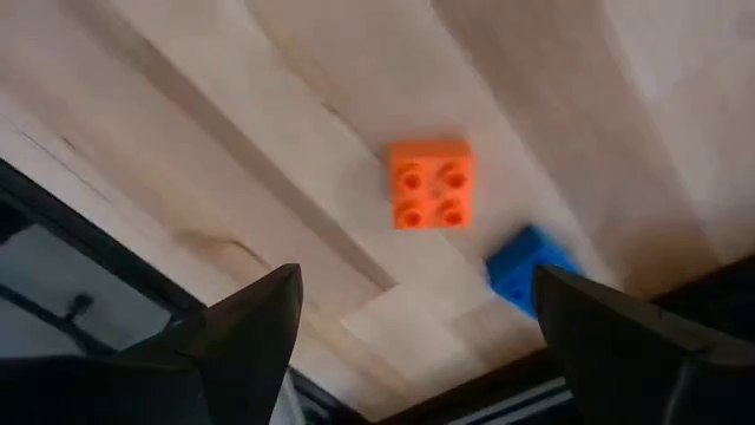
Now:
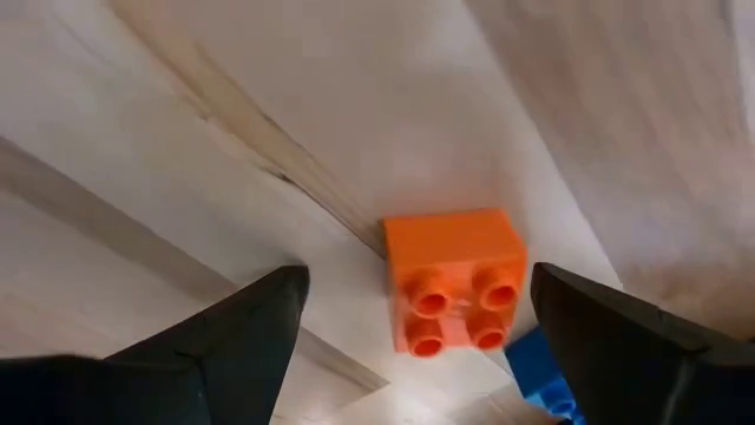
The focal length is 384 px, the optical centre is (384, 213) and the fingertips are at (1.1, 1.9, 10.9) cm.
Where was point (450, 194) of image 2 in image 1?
[430, 127]
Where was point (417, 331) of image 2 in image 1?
[403, 208]
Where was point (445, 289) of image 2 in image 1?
[420, 174]
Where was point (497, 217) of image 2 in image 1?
[461, 144]
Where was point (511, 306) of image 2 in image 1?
[465, 191]
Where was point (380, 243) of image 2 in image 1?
[385, 158]
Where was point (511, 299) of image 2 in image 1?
[464, 184]
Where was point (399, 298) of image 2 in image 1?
[394, 189]
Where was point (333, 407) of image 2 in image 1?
[357, 304]
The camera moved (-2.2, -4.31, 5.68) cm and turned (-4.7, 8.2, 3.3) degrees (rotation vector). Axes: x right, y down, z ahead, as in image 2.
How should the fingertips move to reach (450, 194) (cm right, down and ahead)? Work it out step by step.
In image 1: (430, 127)
Lens distortion: small
With the camera's turn undone = (430, 127) rotated by (4.7, -8.2, -3.3) degrees = (369, 93)
Parallax in y = 93 - 194 = -101 px
Pixels from centre = 93 - 213 = -120 px
Depth = (focal length * move down - pixels from centre * move ahead) / parallax = (384 * (-4.31) - (-120) * 5.68) / (-101) = (-1655.04 - (-681.6)) / (-101) = -973.44 / (-101) = 9.6 cm
Right of the camera = (x - centre x) * depth / focal length = (450 - 384) * 9.6 / 384 = 1.7 cm
Down from the camera = (y - centre y) * depth / focal length = (194 - 213) * 9.6 / 384 = -0.5 cm
Offset = (right, down, depth) - fingertips = (1.7, -0.5, 9.6) - (1.1, 1.9, 10.9) = (0.6, -2.4, -1.3) cm
Between the fingers? no
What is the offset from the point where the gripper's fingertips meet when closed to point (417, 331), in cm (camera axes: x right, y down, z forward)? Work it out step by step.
In image 1: (403, 208)
Lens distortion: small
With the camera's turn undone = (403, 208) rotated by (4.7, -8.2, -3.3) degrees = (347, 177)
Parallax in y = 177 - 331 = -154 px
Pixels from centre = 177 - 213 = -36 px
Depth = (focal length * move down - pixels from centre * move ahead) / parallax = (384 * (-4.31) - (-36) * 5.68) / (-154) = (-1655.04 - (-204.48)) / (-154) = -1450.56 / (-154) = 9.4 cm
Right of the camera = (x - centre x) * depth / focal length = (417 - 384) * 9.4 / 384 = 0.8 cm
Down from the camera = (y - centre y) * depth / focal length = (331 - 213) * 9.4 / 384 = 2.9 cm
Offset = (right, down, depth) - fingertips = (0.8, 2.9, 9.4) - (1.1, 1.9, 10.9) = (-0.3, 1.0, -1.5) cm
Between the fingers? yes
